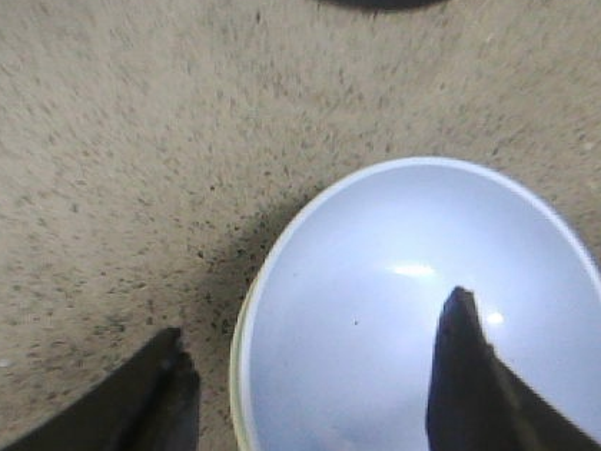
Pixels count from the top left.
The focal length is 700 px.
- Is point column 481, row 52 less than 70 centimeters away from where the picture was taken? Yes or no?
- Yes.
- Tell me the distance from the camera to point column 259, row 50.
- About 31.9 centimeters.
- For point column 361, row 12 and point column 150, row 204, which is farther from the camera?
- Point column 361, row 12.
- Which is closer to where the photo was taken from, point column 445, row 2 or point column 228, row 357?
- Point column 228, row 357.
- How far from the camera would you say point column 100, row 69 is?
- About 30.6 centimeters.
- From point column 228, row 357, how far is point column 361, row 12?
- About 17.3 centimeters.
